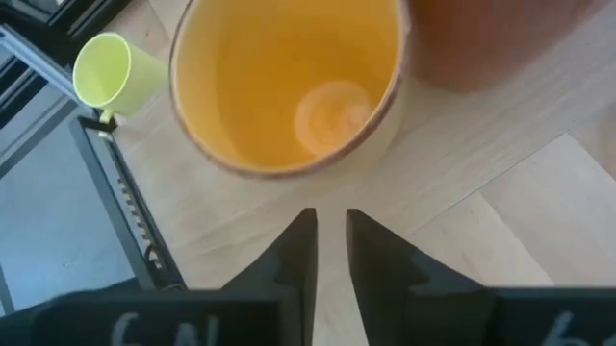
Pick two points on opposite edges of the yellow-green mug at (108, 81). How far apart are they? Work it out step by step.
Actual size ≈ 9.1 cm
Opposite edges: (86, 105), (140, 49)
Size in the image = √((140 − 86)² + (105 − 49)²) = 78 px
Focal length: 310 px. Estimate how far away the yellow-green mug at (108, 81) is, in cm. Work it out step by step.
Depth = focal length × actual size / size in the image = 310 × 9.1 / 78 = 36.2 cm
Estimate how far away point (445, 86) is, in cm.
18.5
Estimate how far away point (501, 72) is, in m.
0.177
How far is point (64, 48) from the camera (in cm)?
47.9
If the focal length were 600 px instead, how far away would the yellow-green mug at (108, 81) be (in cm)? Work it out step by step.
Depth = focal length × actual size / size in the image = 600 × 9.1 / 78 = 70.0 cm
